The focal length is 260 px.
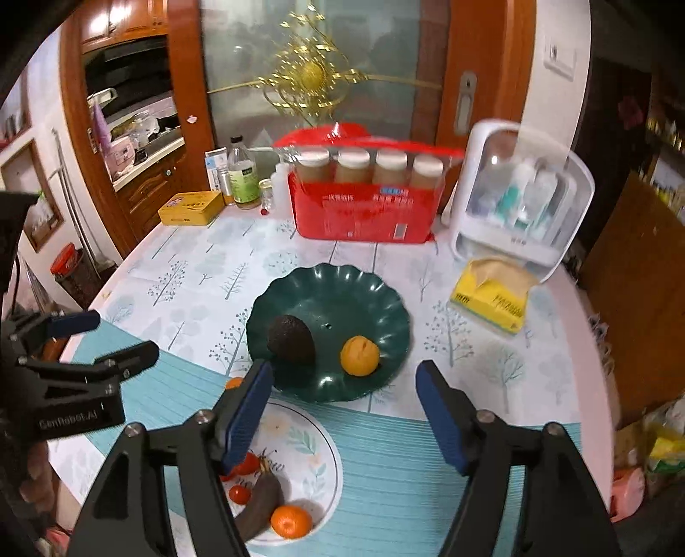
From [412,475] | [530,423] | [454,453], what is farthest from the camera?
[530,423]

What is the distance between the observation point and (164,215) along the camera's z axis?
0.58 metres

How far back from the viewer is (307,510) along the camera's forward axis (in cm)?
22.9

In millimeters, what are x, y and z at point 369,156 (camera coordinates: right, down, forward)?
(44, -236, 400)

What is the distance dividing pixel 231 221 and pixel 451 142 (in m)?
0.57

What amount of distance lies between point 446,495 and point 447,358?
204mm

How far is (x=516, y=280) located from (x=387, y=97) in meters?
0.48

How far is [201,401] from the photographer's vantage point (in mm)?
313

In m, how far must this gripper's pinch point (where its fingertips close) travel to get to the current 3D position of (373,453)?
0.22

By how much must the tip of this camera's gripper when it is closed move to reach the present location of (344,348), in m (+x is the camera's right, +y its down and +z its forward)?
(0.000, 0.032, 0.202)

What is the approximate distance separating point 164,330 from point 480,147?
2.038ft

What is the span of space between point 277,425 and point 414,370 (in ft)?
0.67

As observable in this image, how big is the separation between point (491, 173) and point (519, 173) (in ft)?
0.20

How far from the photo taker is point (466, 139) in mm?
481

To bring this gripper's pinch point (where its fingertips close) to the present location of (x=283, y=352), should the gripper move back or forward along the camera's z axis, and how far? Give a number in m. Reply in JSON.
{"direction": "forward", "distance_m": 0.192}

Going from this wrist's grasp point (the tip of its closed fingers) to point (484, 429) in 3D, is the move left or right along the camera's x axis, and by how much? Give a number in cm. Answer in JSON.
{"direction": "right", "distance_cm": 4.3}

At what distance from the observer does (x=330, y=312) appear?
0.41m

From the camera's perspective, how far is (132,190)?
1008 mm

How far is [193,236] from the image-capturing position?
56.0 centimetres

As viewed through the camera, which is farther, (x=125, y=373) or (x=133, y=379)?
(x=133, y=379)

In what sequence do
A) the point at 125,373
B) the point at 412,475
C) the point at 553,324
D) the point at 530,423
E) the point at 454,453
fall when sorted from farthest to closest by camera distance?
the point at 553,324 > the point at 530,423 > the point at 412,475 > the point at 125,373 > the point at 454,453

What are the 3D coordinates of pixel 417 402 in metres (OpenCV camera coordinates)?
(0.100, 0.146, 0.323)

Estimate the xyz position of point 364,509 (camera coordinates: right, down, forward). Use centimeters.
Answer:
(2.5, 25.3, 23.2)

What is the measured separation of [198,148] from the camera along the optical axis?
60.0cm

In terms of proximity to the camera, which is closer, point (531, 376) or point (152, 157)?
point (531, 376)

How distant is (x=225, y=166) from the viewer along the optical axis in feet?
1.90

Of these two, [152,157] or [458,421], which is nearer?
[458,421]
